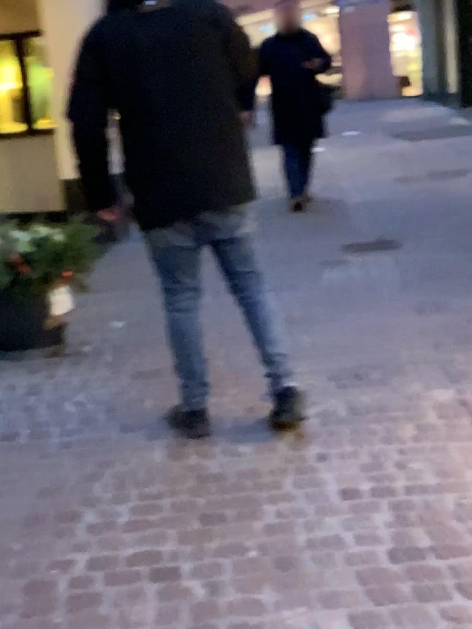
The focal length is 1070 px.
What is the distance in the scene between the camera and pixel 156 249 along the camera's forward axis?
3730 mm

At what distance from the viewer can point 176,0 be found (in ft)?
11.7

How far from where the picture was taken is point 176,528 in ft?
10.0

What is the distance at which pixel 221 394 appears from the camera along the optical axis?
4.28 metres

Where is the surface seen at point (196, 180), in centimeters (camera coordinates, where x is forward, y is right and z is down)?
(351, -13, -44)

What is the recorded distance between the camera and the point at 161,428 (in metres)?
3.92

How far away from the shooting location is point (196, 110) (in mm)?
3501

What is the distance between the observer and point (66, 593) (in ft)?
8.83

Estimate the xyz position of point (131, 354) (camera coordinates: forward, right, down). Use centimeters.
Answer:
(493, -48, 18)

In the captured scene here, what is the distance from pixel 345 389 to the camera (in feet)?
13.8

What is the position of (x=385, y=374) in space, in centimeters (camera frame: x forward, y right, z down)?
(435, 60, 24)

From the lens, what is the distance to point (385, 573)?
2.72 m
